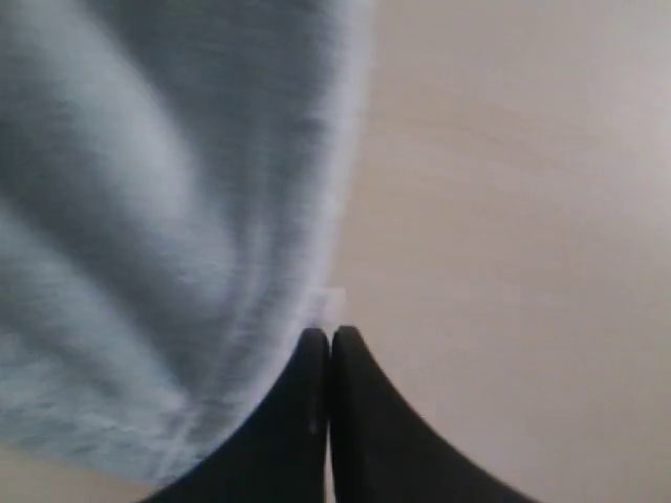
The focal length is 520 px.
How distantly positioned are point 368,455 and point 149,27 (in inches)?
4.16

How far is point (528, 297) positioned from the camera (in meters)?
0.207

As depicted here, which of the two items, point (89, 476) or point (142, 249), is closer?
point (142, 249)

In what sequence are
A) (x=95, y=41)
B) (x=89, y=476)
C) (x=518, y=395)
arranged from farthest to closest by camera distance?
(x=518, y=395) → (x=89, y=476) → (x=95, y=41)

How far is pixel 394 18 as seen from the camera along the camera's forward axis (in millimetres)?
141

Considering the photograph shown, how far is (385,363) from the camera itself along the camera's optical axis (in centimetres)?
20.1

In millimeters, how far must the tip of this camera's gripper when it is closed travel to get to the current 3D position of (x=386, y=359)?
84

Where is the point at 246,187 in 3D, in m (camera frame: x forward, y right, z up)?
(0.148, -0.025, 0.012)

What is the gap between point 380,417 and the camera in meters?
0.080

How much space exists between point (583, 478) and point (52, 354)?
267mm

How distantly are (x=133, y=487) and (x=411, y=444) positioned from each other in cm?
16.1

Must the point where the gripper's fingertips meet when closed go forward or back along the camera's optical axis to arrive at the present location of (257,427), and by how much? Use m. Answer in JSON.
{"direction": "back", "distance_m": 0.044}

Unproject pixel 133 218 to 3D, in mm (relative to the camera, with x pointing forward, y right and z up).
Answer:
(143, -55, 3)

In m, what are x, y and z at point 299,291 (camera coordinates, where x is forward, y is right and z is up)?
(0.172, -0.012, -0.020)

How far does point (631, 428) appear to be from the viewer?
272 millimetres

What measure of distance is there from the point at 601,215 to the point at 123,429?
7.54 inches

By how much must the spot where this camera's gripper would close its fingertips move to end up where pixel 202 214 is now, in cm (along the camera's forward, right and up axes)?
(2.9, -3.7, 3.7)

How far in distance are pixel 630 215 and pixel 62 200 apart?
7.91 inches

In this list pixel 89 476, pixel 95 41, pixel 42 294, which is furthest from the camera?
pixel 89 476

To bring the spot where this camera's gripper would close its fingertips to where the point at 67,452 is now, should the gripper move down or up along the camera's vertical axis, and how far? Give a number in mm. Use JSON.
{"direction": "down", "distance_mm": 43}

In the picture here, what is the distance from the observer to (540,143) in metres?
0.177

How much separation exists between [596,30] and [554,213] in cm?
6.3

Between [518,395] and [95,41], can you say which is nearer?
[95,41]

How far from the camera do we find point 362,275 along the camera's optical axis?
0.584 feet

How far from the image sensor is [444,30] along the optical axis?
0.483ft

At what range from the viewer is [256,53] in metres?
0.132
